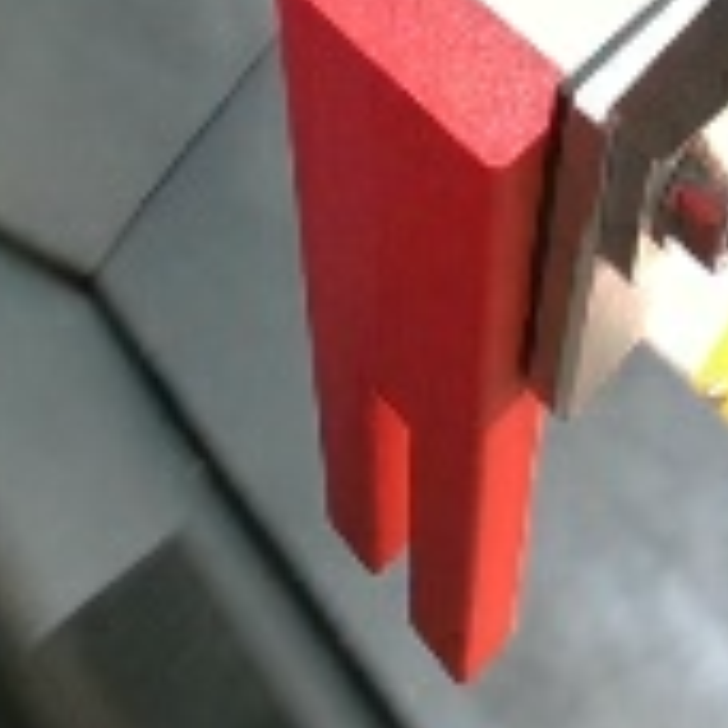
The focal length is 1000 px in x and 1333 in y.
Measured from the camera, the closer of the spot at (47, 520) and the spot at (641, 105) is the spot at (641, 105).
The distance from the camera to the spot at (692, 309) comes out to 55.2 centimetres.
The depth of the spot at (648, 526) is 39.9 centimetres.
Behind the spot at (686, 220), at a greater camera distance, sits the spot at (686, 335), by 44.9 centimetres.
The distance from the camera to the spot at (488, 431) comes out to 13.6 centimetres.
